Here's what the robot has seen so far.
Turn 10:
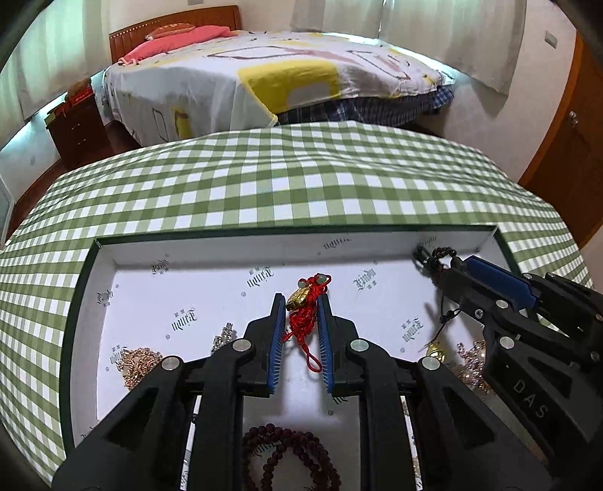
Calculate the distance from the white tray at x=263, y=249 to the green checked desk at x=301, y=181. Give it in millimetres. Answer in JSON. {"value_mm": 80}
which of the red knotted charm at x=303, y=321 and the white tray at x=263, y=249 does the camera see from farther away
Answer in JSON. {"value": "white tray"}
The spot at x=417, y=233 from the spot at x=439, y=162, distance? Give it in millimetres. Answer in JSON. {"value_mm": 235}
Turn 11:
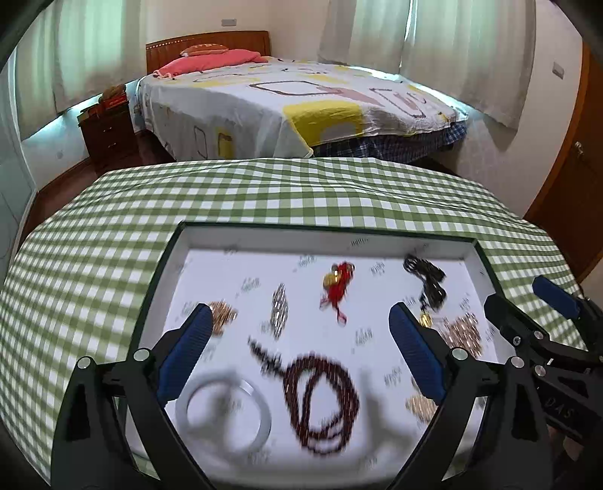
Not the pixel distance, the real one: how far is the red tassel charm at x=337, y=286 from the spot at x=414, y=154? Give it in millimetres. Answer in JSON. {"value_mm": 836}
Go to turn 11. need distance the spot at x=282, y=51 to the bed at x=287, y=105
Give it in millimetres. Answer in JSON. {"value_mm": 2279}
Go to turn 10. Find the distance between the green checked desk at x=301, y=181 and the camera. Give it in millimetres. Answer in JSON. {"value_mm": 195}
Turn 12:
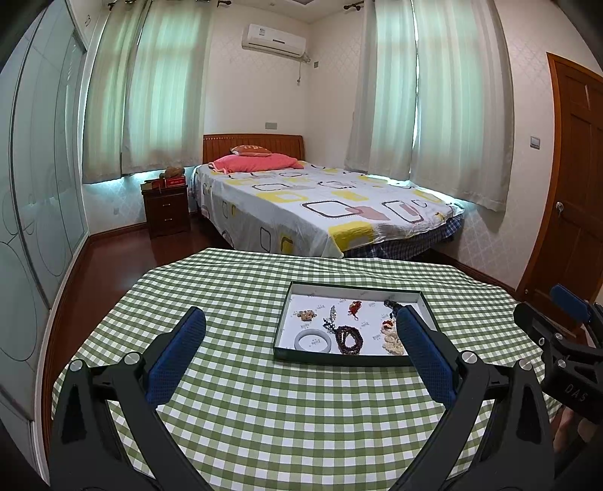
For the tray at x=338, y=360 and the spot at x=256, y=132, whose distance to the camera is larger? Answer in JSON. {"value": "spot at x=256, y=132"}
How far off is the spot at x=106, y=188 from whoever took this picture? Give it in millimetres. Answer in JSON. {"value_mm": 1672}
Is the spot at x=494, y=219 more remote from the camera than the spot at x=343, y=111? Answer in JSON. {"value": false}
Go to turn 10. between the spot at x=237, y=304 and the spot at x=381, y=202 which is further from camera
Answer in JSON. {"value": "spot at x=381, y=202"}
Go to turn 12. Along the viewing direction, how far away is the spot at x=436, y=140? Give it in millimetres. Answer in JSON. {"value_mm": 1496}
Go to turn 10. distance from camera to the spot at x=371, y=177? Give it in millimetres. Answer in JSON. {"value_mm": 204}
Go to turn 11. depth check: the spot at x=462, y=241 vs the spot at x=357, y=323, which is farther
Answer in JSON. {"value": "spot at x=462, y=241"}
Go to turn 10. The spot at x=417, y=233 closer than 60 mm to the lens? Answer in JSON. {"value": false}
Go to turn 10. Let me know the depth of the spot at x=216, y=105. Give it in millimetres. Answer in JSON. {"value_mm": 303}
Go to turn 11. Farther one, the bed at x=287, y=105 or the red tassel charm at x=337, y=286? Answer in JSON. {"value": "bed"}
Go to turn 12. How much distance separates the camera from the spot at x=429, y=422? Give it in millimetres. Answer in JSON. {"value_mm": 236}
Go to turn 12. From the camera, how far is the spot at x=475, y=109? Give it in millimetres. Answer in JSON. {"value_mm": 1143}
